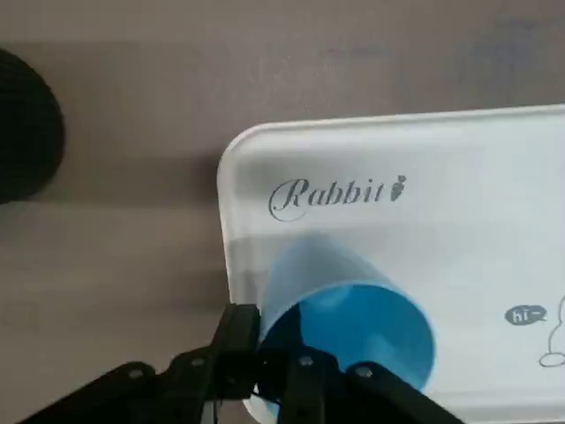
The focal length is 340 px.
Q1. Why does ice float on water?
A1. Ice floats because it is less dense than liquid water.

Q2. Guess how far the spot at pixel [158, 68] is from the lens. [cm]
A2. 20.1

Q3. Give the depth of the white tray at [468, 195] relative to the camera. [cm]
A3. 21.6

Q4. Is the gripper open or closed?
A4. It looks mostly closed.

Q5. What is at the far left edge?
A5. It is a dark, rounded object that is only partly in view.

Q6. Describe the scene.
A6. A black gripper reaches in from the bottom of the picture, next to a blue cup lying on a white tray with printed lettering and a small drawing. The tray rests on a plain brownish-grey surface, and a dark rounded object is partly visible at the left.

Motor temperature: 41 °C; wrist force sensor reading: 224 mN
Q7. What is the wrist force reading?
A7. 224 mN

